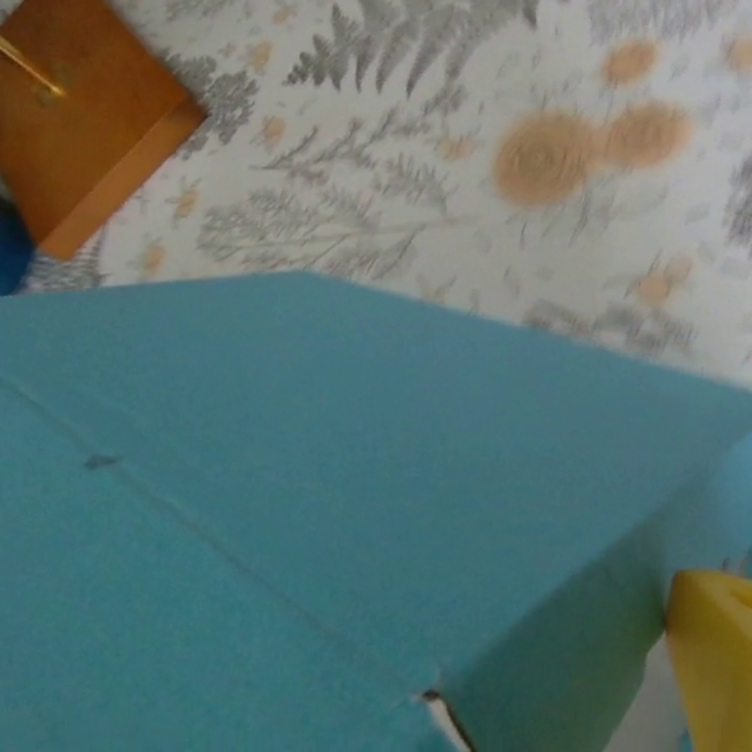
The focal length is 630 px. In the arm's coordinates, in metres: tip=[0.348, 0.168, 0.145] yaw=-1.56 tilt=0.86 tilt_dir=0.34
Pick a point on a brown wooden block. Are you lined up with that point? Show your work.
Brown wooden block: pixel (76, 152)
Spot straight below the gripper: (470, 605)
Offset right in the picture ≈ -0.274 m
Offset up in the picture ≈ 0.249 m
Picture right, in the arm's axes = (cos(yaw), sin(yaw)) = (cos(-1.56), sin(-1.56)) = (0.011, -1.000)
Picture up, in the arm's axes = (-sin(yaw), cos(yaw)) = (1.000, 0.011)
Move = offset right * picture right + offset up * picture up = -0.274 * (0.011, -1.000) + 0.249 * (1.000, 0.011) = (0.246, 0.277) m
Goal = tip + move = (0.348, 0.168) + (0.246, 0.277) = (0.594, 0.445) m
Length of the move = sqrt(0.246^2 + 0.277^2) = 0.370 m
Lined up (within 0.02 m)? 0.370 >= 0.02, so no
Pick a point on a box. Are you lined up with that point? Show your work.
Box: pixel (260, 511)
Spot straight below the gripper: (470, 605)
Offset right in the picture ≈ -0.021 m
Offset up in the picture ≈ 0.012 m
Picture right, in the arm's axes = (cos(yaw), sin(yaw)) = (cos(-1.56), sin(-1.56)) = (0.011, -1.000)
Picture up, in the arm's axes = (-sin(yaw), cos(yaw)) = (1.000, 0.011)
Move = offset right * picture right + offset up * picture up = -0.021 * (0.011, -1.000) + 0.012 * (1.000, 0.011) = (0.012, 0.021) m
Goal = tip + move = (0.348, 0.168) + (0.012, 0.021) = (0.360, 0.189) m
Length of the move = sqrt(0.012^2 + 0.021^2) = 0.024 m
Lined up (within 0.02 m)? 0.024 >= 0.02, so no
